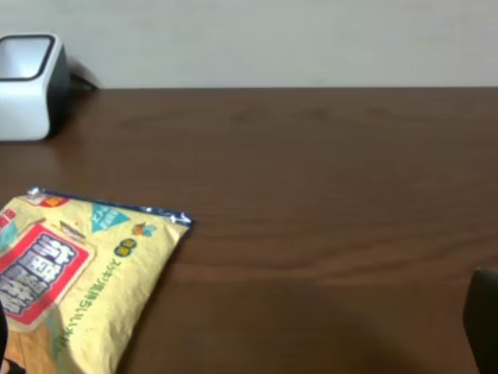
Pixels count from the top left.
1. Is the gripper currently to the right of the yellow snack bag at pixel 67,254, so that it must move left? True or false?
True.
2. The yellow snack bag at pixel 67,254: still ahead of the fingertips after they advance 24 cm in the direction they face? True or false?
False.
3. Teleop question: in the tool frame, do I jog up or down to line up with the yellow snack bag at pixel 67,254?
Down.
